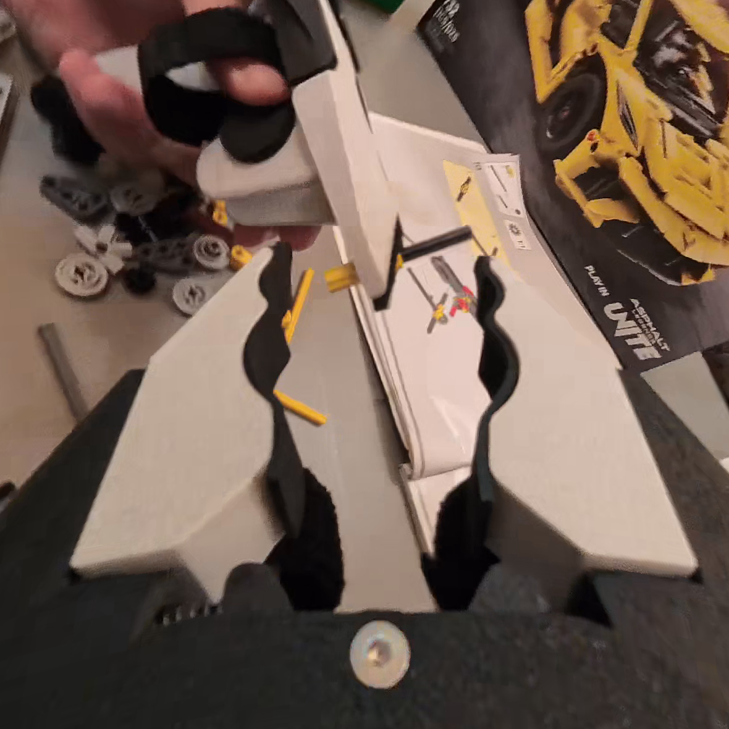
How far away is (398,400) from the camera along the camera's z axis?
0.27 meters

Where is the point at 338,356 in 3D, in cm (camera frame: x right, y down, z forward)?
(-1.3, -0.7, 27.4)

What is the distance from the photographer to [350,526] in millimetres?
244

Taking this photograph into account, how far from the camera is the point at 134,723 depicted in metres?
0.05

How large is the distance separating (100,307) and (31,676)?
0.19 m

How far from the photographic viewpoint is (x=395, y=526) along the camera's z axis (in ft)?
0.84

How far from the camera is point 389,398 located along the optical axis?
0.889 feet

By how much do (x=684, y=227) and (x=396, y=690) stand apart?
0.41 m

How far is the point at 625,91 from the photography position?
1.130 feet

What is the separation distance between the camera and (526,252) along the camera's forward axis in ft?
1.30

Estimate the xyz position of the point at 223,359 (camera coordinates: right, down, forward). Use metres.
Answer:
(-0.026, -0.002, 0.096)

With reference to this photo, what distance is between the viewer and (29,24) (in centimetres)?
18.1

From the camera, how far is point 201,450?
7.9 centimetres

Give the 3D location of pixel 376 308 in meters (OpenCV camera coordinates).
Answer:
(0.004, -0.018, 0.148)
